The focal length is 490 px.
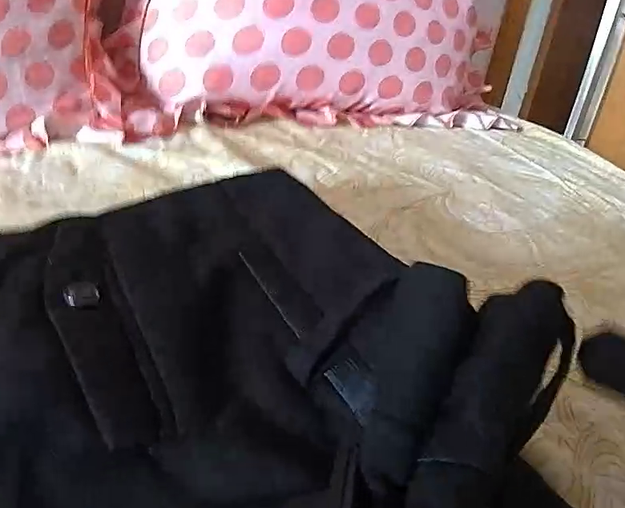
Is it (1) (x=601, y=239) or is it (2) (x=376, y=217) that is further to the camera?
(1) (x=601, y=239)

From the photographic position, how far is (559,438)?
16.8 centimetres

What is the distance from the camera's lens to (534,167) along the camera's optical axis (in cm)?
47.6

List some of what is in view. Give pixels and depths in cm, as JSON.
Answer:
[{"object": "bed", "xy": [495, 204], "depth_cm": 36.3}]

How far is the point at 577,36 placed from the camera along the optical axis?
208.6cm

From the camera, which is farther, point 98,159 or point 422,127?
point 422,127

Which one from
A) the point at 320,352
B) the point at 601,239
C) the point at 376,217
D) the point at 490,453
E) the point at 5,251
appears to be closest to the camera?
the point at 490,453

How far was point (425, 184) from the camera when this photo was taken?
0.376 meters

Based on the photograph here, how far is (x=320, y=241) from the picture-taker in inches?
7.87

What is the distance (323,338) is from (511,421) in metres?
0.072

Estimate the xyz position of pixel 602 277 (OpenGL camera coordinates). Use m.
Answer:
(0.196, -0.010, -0.294)

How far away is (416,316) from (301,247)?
0.316 feet

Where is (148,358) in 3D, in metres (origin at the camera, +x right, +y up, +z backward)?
(-0.052, -0.031, -0.147)

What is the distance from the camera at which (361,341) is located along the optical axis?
0.149 m

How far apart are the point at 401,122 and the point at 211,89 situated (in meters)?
0.205

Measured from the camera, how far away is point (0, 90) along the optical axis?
0.345 metres

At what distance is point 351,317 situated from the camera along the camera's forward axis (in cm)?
15.6

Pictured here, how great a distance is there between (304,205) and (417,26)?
0.356 m
